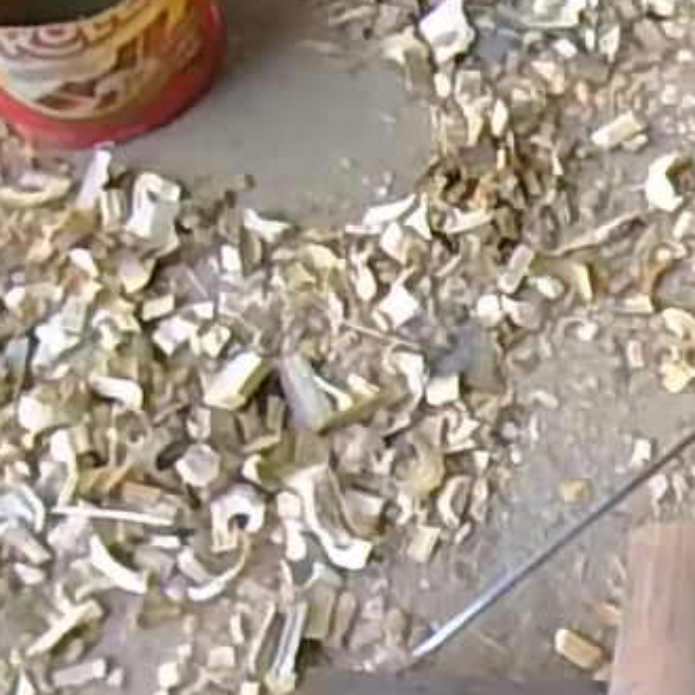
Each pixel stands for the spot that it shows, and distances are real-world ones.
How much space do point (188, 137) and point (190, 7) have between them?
2.74 inches

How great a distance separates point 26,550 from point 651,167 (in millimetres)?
351

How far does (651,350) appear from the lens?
1.910ft

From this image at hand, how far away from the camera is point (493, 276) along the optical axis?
605mm

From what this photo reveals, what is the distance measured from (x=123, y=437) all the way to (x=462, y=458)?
0.155m

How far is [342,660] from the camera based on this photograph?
0.541 m

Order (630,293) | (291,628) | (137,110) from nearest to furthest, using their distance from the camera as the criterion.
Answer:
1. (291,628)
2. (630,293)
3. (137,110)

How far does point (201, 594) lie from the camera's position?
1.832ft

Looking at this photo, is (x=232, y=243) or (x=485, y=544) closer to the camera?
(x=485, y=544)

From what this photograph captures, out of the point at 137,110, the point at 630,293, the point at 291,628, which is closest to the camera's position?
the point at 291,628

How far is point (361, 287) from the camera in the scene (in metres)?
0.608

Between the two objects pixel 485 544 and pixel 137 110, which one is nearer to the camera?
pixel 485 544

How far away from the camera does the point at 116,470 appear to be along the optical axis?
570mm

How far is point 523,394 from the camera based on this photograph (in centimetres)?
58.3

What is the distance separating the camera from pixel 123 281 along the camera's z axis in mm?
630

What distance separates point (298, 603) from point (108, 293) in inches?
7.28

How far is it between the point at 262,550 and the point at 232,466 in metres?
0.040

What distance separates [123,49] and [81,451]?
20.0 centimetres

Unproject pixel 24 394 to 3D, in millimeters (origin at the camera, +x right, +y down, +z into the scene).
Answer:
(-149, 22, 601)

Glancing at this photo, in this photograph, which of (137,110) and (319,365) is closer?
(319,365)

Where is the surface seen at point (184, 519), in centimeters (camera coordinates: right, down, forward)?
(-7.1, 7.6, 56.8)

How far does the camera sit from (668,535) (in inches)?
16.78

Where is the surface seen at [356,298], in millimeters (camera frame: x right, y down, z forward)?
(5, -24, 607)
